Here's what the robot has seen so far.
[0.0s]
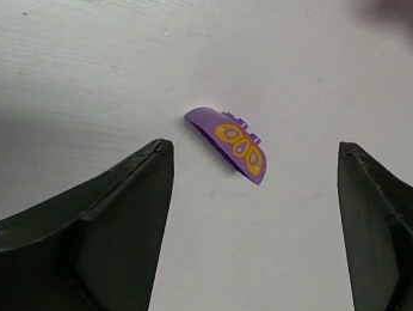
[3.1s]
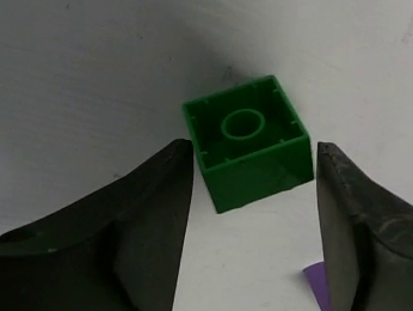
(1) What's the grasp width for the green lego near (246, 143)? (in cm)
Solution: about 3.1 cm
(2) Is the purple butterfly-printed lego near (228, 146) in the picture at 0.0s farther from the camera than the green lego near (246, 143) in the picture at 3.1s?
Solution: yes
